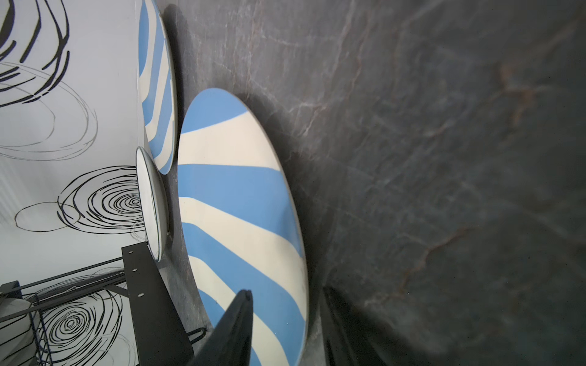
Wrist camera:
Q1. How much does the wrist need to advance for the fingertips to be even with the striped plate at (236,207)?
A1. 55mm

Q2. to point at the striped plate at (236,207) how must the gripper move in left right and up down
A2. left by 35mm, up by 11mm

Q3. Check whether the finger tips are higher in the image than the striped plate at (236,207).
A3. no

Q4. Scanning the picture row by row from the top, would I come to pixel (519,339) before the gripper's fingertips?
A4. no

